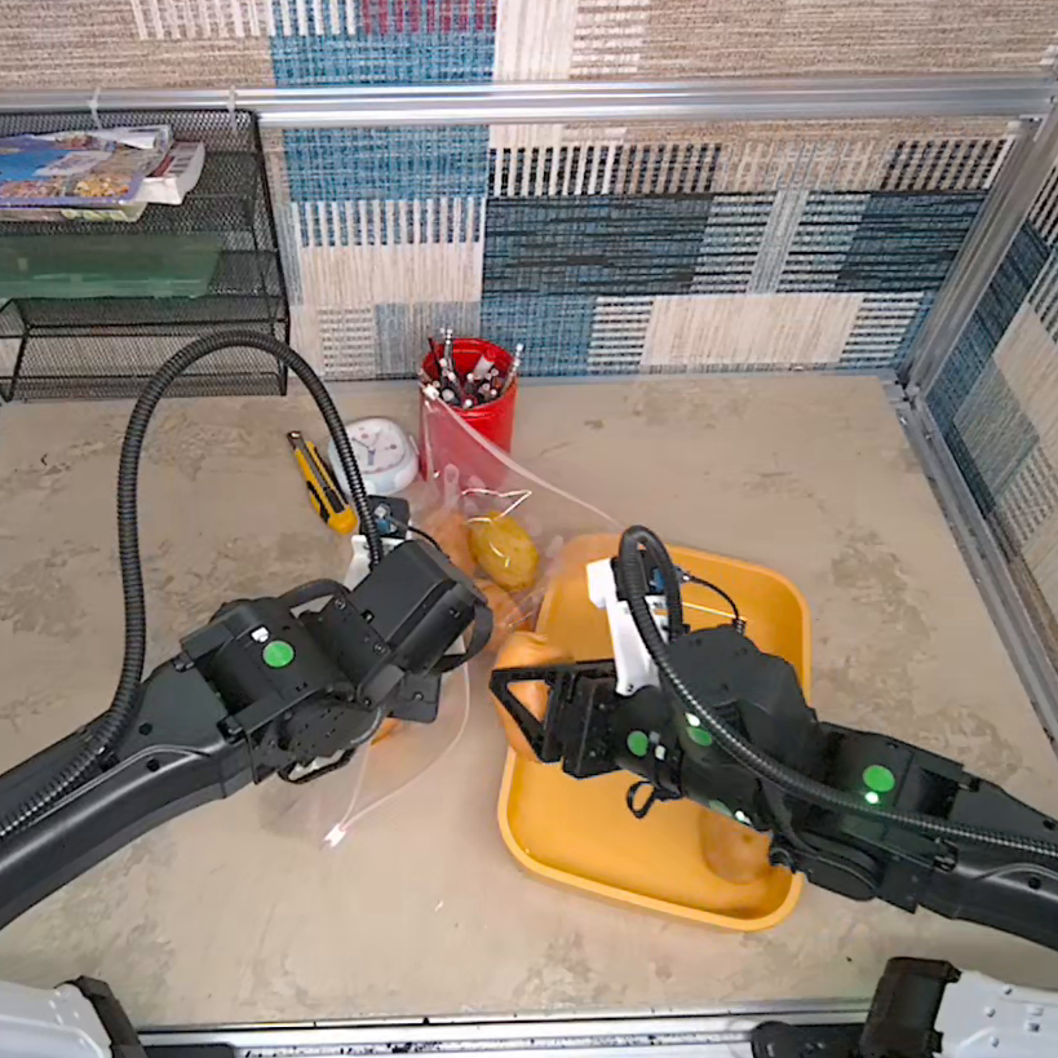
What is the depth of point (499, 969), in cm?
81.4
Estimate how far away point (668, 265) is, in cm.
115.4
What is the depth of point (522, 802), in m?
0.89
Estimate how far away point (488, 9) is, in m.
0.91
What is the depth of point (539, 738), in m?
0.65
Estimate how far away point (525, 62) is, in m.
0.95
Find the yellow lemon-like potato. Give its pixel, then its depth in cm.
(505, 553), 95.9 cm
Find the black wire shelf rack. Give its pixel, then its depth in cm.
(103, 253), 105.8 cm
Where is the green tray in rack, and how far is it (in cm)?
(91, 266), 98.3 cm
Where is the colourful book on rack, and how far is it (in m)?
(80, 172), 0.832 m
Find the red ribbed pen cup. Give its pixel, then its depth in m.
(468, 385), 1.013 m
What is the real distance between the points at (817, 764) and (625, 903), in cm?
27.8
